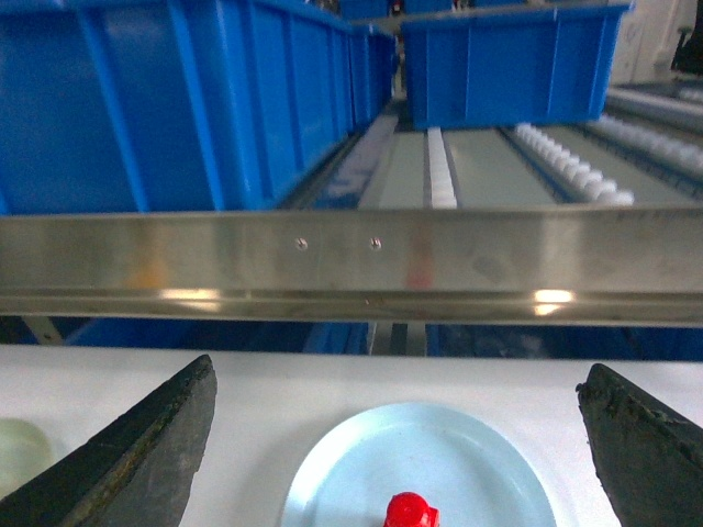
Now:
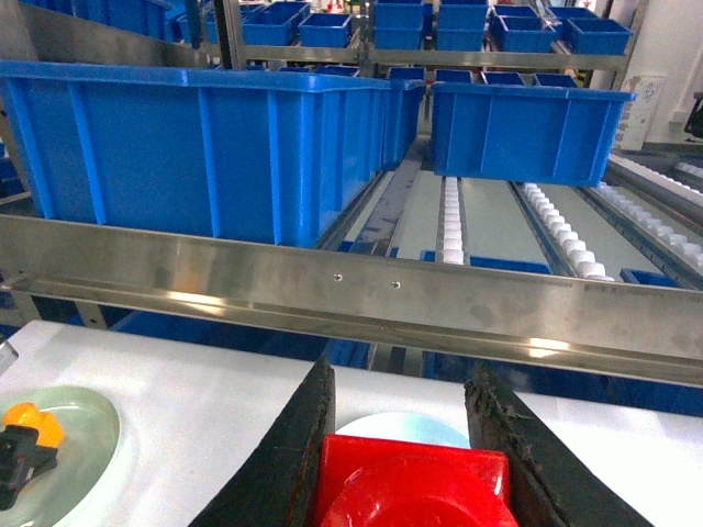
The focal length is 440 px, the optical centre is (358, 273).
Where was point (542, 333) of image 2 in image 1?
[566, 283]
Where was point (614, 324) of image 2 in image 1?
[658, 260]
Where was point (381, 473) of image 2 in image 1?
on the gripper
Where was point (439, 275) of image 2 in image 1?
[429, 224]
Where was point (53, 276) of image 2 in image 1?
out of view
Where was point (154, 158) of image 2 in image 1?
[46, 118]
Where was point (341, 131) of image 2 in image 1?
[287, 65]
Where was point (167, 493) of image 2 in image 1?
out of view
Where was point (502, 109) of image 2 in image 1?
[482, 42]
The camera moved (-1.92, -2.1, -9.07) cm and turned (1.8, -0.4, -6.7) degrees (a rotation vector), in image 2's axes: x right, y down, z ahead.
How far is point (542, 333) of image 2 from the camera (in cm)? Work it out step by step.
In image 1: (566, 283)
Lens distortion: small
Corrected for the turn = (566, 283) rotated by (-1.8, 0.4, 6.7) degrees = (567, 321)
Disparity in x = 567 - 542 = 25 px
Pixels from centre = 567 - 358 = 209 px
Depth = (focal length · move right - pixels from centre · move ahead) / disparity = (440 · (-1.92) - 209 · (-9.07)) / 25 = (-844.8 - (-1895.63)) / 25 = 1050.83 / 25 = 42.0 cm
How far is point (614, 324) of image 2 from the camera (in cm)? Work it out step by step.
In image 1: (658, 260)
Lens distortion: small
Corrected for the turn = (658, 260) rotated by (-1.8, 0.4, 6.7) degrees = (661, 309)
Disparity in x = 661 - 614 = 47 px
Pixels from centre = 661 - 358 = 303 px
Depth = (focal length · move right - pixels from centre · move ahead) / disparity = (440 · (-1.92) - 303 · (-9.07)) / 47 = (-844.8 - (-2748.21)) / 47 = 1903.41 / 47 = 40.5 cm
